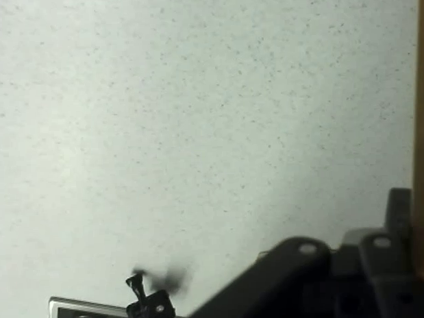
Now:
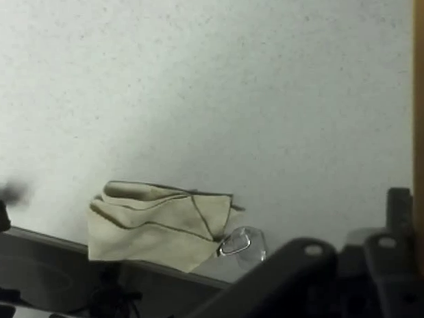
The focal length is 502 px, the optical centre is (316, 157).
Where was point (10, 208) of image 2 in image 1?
[172, 296]
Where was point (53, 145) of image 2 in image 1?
[205, 224]
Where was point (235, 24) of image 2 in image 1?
[367, 56]
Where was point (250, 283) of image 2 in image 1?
on the gripper
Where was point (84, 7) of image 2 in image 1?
[221, 75]
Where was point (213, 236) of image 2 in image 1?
hidden
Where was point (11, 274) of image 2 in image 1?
out of view
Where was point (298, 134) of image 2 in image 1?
out of view
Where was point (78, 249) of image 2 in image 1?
out of view
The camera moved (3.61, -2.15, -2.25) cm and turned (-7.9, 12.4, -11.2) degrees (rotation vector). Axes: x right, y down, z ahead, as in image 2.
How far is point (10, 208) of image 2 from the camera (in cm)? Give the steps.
Match in image 1: (172, 296)
Lens distortion: small
Corrected for the turn = (172, 296) rotated by (7.9, -12.4, 11.2) degrees = (30, 190)
Shift in x = 30 - 10 = 20 px
Pixels from centre = 30 - 316 = -286 px
Depth = (focal length · move right - pixels from centre · move ahead) / shift = (502 · 3.61 - (-286) · (-2.25)) / 20 = (1812.22 - 643.5) / 20 = 1168.72 / 20 = 58.4 cm
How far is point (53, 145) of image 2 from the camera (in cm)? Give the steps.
Match in image 1: (205, 224)
Lens distortion: small
Corrected for the turn = (205, 224) rotated by (7.9, -12.4, 11.2) degrees = (80, 121)
Shift in x = 80 - 53 = 27 px
Pixels from centre = 80 - 316 = -236 px
Depth = (focal length · move right - pixels from centre · move ahead) / shift = (502 · 3.61 - (-236) · (-2.25)) / 27 = (1812.22 - 531) / 27 = 1281.22 / 27 = 47.5 cm
